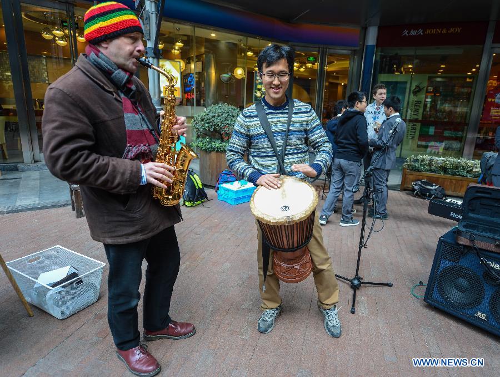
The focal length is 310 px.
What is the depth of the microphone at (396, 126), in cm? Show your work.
Edge pixels: (400, 117), (392, 133)
Real size parallel to the image plane ≈ 17.6 cm
Size in pixels = √((400 − 392)² + (133 − 117)²) = 18 px
Depth = focal length × real size / size in pixels = 310 × 17.6 / 18 = 303.1 cm
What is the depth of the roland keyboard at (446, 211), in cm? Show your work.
Edge pixels: (428, 206), (462, 211)
Real size parallel to the image plane ≈ 36.5 cm
Size in pixels = √((462 − 428)² + (211 − 206)²) = 34 px
Depth = focal length × real size / size in pixels = 310 × 36.5 / 34 = 332.8 cm
